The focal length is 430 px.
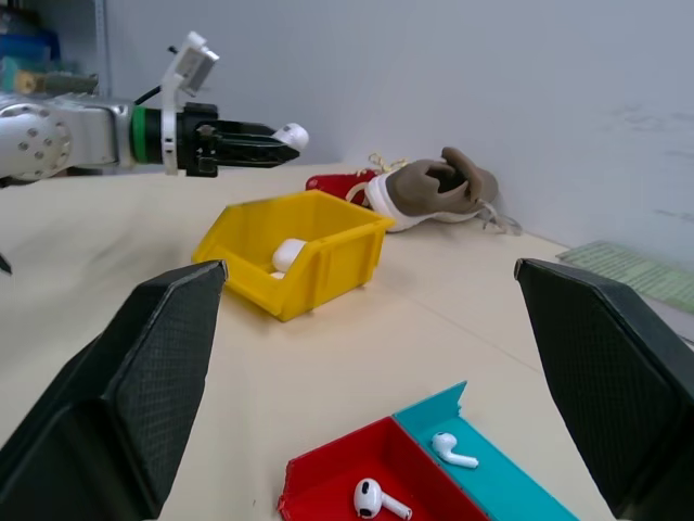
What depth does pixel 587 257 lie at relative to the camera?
0.680 meters

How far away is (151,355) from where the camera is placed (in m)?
0.063

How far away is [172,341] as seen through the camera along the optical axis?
0.230ft

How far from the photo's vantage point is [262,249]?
0.481m

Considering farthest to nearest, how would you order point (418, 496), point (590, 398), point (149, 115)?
point (149, 115), point (418, 496), point (590, 398)

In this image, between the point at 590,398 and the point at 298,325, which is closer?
the point at 590,398

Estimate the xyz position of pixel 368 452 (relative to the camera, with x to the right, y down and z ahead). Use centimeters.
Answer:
(1.6, 11.8, 26.2)

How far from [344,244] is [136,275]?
0.739 ft

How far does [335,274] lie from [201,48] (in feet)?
0.775

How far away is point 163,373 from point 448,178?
26.29 inches

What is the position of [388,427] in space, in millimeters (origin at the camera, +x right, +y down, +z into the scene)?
(29, 103, 262)

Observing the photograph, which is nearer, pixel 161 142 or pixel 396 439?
pixel 396 439

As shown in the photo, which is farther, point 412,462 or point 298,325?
point 298,325

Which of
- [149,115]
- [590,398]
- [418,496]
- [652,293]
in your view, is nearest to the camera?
[590,398]

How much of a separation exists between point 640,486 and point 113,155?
39.6cm

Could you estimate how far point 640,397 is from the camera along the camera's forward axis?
2.40 inches

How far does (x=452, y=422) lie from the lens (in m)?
0.312

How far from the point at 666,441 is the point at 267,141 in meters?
0.371

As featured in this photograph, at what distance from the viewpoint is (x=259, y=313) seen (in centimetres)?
43.2

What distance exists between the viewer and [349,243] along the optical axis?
42.6 cm

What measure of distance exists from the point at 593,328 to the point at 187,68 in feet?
1.256

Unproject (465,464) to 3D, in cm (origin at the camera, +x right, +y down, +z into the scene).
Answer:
(8.1, 13.4, 27.7)

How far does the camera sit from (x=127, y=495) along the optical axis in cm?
6.1
